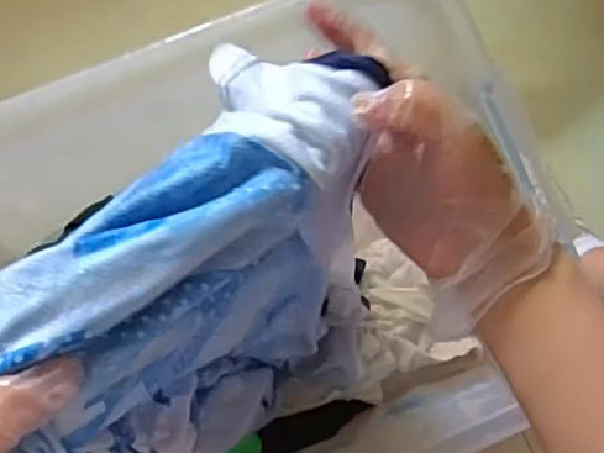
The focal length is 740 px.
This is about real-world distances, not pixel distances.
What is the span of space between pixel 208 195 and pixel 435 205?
100 mm

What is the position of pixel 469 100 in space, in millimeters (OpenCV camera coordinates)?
(127, -95, 550)

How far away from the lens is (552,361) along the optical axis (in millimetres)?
321

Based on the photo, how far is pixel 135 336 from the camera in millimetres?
321

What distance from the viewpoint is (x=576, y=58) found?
832mm

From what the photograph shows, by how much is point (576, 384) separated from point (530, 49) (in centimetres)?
61.2

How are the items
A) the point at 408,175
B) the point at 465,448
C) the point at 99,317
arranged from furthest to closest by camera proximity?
1. the point at 465,448
2. the point at 408,175
3. the point at 99,317

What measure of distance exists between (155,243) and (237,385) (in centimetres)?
26.4

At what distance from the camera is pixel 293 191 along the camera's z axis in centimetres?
31.9

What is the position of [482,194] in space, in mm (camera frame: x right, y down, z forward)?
(78, -14, 314)

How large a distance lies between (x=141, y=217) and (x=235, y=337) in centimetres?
17.8

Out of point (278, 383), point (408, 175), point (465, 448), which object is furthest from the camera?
point (278, 383)

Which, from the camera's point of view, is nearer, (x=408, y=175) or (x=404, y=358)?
(x=408, y=175)

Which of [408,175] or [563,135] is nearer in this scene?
[408,175]

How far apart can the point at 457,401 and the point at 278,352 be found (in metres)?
0.165

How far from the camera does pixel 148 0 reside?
85.6cm

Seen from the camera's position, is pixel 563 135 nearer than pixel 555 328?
No

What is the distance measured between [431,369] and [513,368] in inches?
14.49

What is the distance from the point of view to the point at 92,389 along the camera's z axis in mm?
318

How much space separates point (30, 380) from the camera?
0.296 meters

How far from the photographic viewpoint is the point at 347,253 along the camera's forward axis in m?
0.570

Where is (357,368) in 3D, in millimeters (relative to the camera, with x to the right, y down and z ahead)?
(52, 130, 676)

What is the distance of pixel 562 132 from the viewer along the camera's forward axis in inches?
32.30
